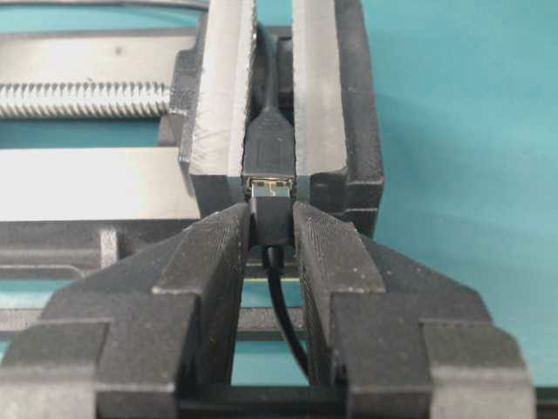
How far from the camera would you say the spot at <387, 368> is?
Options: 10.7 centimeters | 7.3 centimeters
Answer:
7.3 centimeters
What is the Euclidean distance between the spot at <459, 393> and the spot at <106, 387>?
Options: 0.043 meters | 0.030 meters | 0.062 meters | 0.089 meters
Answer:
0.043 meters
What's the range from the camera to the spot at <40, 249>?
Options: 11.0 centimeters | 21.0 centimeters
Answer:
21.0 centimeters
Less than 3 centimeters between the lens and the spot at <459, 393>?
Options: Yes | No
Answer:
No
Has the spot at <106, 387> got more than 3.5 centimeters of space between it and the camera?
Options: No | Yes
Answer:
Yes
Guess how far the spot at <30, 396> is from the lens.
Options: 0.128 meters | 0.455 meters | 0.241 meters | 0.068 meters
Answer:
0.068 meters
